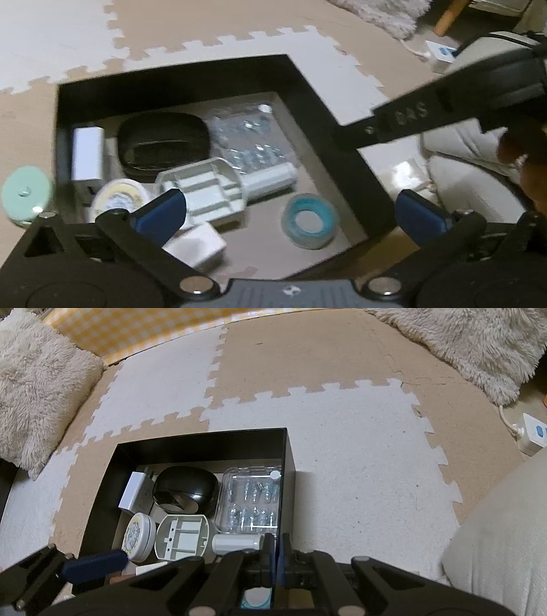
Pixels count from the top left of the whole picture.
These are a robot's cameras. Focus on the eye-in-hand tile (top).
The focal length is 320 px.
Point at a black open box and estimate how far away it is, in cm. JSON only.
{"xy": [311, 113], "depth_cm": 26.2}
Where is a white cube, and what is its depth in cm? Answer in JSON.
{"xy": [197, 248], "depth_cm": 17.7}
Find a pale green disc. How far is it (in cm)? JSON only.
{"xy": [26, 192], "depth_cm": 17.6}
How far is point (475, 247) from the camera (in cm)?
7.7
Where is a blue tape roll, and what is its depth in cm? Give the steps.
Position in the image: (311, 223)
Opposite edges: (289, 200), (330, 242)
Size in the image = sqrt((330 - 289)^2 + (242 - 200)^2) = 59 px
Real size ≈ 4.5 cm
Depth = focal length * real size / size in the image = 320 * 4.5 / 59 = 24.4 cm
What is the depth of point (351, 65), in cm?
43.1
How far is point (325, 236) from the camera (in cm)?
23.0
